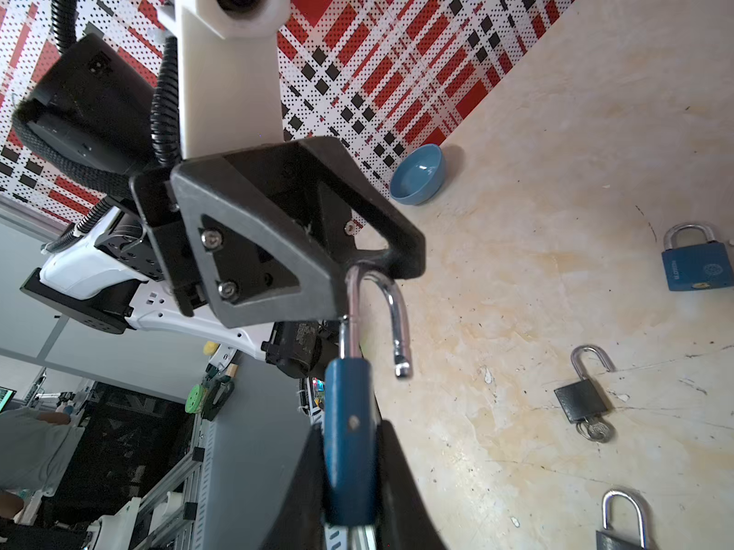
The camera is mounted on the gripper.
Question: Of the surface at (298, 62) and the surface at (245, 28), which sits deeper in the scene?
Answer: It's the surface at (298, 62).

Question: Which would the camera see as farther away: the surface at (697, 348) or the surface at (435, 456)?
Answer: The surface at (435, 456) is deeper.

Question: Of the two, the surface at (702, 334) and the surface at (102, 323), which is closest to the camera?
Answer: Going with the surface at (702, 334).

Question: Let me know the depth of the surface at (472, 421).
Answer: Around 14.2 inches.

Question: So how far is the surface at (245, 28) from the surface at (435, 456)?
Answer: 16.0 inches or so.

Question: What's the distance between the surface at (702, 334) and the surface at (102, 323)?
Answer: About 24.4 inches.

